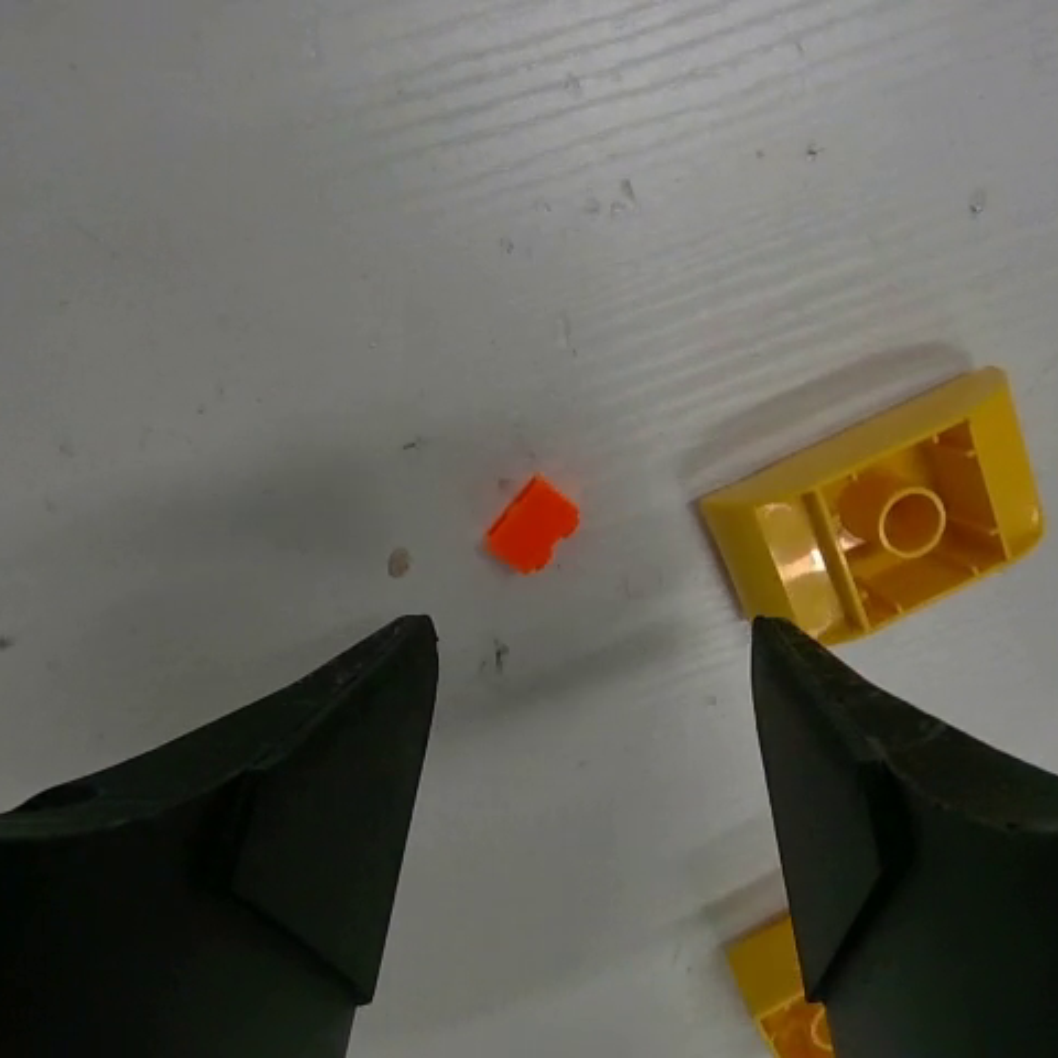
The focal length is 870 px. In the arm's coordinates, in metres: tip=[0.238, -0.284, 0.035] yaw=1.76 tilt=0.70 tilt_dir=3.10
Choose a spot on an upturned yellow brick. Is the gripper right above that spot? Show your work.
Upturned yellow brick: pixel (878, 530)
Spot straight below the gripper: (570, 600)
Gap right in the picture ≈ 0.055 m
Gap up in the picture ≈ 0.015 m
Picture right, in the arm's axes = (cos(yaw), sin(yaw)) = (cos(1.76), sin(1.76)) = (-0.188, 0.982)
Picture up, in the arm's axes = (-sin(yaw), cos(yaw)) = (-0.982, -0.188)
Move = gap right × picture right + gap up × picture up = 0.055 × (-0.188, 0.982) + 0.015 × (-0.982, -0.188) = (-0.025, 0.051) m
Goal = tip + move = (0.238, -0.284) + (-0.025, 0.051) = (0.213, -0.233) m
Length of the move = √((-0.025)² + 0.051²) = 0.057 m
Lined up (within 0.02 m)? 0.057 ≥ 0.02, so no
